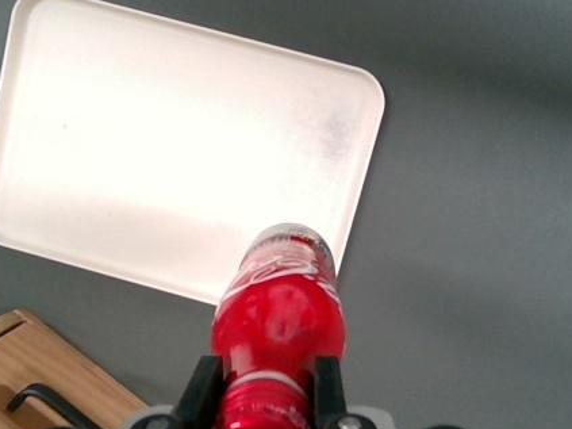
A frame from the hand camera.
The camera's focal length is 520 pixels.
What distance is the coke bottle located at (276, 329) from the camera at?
about 16.9 centimetres
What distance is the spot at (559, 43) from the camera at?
about 49.7 centimetres
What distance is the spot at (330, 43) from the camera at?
about 51.0 centimetres
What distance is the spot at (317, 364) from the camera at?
about 14.2 centimetres
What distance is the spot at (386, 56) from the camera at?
about 50.9 centimetres
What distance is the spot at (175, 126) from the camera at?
about 53.2 centimetres
